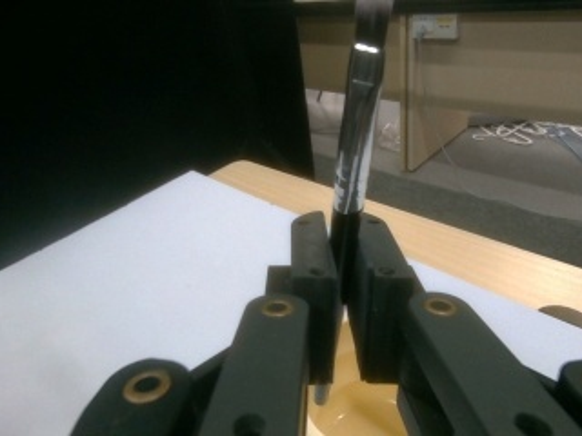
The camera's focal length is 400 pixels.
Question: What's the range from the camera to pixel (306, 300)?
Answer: 8 cm

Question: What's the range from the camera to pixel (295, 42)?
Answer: 130 cm

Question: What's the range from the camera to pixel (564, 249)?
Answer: 127 cm

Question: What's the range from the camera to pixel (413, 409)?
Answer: 7 cm

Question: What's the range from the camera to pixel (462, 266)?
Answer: 41 cm

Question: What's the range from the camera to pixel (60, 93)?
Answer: 97 cm

